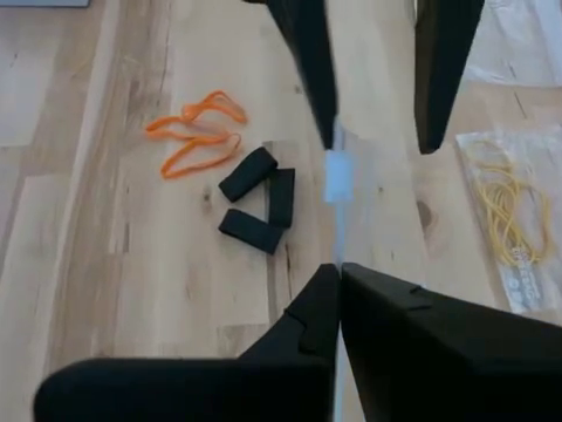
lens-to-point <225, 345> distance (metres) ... 0.29
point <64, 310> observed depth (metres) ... 0.31
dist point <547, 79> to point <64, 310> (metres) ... 0.49
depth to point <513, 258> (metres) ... 0.30
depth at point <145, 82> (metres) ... 0.40
